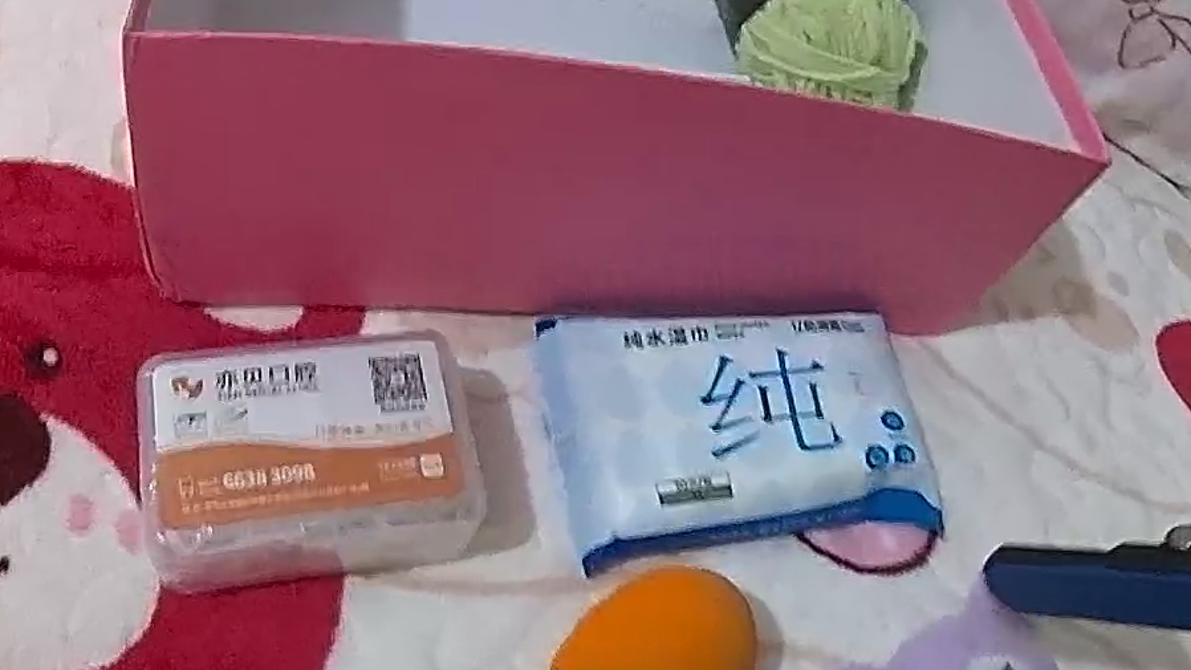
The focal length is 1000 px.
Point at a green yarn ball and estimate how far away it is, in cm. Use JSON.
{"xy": [837, 36], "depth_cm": 33.7}
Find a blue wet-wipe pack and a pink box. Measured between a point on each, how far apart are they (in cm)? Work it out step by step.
Blue wet-wipe pack: at (698, 431), depth ≈ 29.1 cm
Pink box: at (433, 60), depth ≈ 20.4 cm
Gap across the image ≈ 10.0 cm
Depth gap = 29.1 - 20.4 = 8.7 cm
Distance = √(gap across the image² + depth gap²) = √(10.0² + 8.7²) = 13.3 cm
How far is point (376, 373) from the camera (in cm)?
25.0
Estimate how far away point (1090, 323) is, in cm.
40.2
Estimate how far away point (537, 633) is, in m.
0.26
